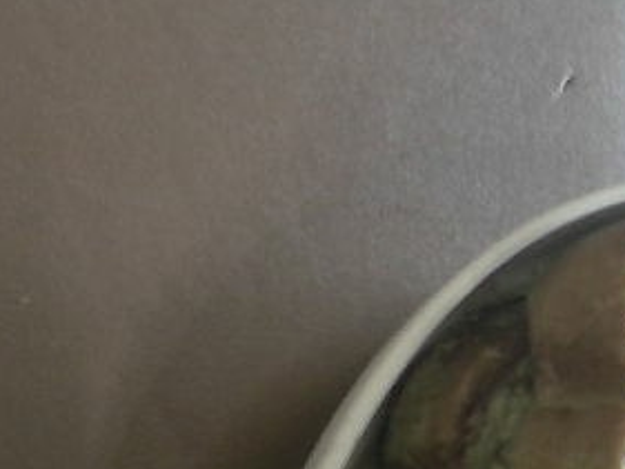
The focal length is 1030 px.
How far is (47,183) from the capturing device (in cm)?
16.0

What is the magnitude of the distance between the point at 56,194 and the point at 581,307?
0.264ft

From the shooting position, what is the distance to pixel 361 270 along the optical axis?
7.50 inches

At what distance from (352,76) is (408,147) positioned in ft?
0.06

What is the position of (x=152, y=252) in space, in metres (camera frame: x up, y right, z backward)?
(-0.003, -0.026, -0.168)

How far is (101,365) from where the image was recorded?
161 mm

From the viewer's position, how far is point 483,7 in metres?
0.21

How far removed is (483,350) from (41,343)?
0.07 meters

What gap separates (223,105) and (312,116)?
0.059 ft

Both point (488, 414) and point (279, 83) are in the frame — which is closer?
point (488, 414)

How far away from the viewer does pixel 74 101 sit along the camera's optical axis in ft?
0.54

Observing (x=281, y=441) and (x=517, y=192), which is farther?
(x=517, y=192)

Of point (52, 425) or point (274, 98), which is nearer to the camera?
point (52, 425)

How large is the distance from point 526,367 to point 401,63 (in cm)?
6.6

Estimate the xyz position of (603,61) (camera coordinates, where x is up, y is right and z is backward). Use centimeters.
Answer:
(3.6, 6.0, -22.9)

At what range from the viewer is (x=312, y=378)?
18.2cm

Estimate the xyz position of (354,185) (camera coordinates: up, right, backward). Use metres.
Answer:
(0.009, 0.007, -0.191)

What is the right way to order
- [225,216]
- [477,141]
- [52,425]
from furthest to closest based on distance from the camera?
[477,141]
[225,216]
[52,425]

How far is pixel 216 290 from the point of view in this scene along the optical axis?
174 mm

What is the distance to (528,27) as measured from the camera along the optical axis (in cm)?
21.8

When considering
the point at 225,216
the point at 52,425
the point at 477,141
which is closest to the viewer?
the point at 52,425

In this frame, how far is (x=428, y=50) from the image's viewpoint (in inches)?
8.03

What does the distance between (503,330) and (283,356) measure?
1.45 inches
